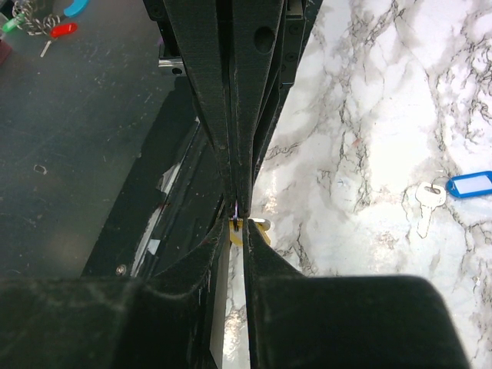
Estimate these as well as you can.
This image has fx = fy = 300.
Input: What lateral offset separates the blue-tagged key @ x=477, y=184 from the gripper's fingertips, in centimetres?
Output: Right by 21.9 cm
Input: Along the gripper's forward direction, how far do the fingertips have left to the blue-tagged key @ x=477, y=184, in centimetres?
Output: Approx. 9.6 cm
